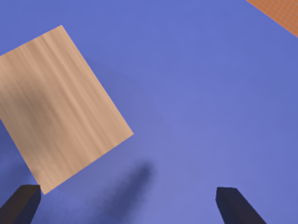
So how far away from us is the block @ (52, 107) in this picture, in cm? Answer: 13.3
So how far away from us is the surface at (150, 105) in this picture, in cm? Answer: 17.8
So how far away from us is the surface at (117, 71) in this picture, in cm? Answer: 17.8
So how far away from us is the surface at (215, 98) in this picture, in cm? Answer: 18.9
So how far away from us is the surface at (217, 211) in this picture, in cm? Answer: 17.5
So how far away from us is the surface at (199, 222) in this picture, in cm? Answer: 17.1
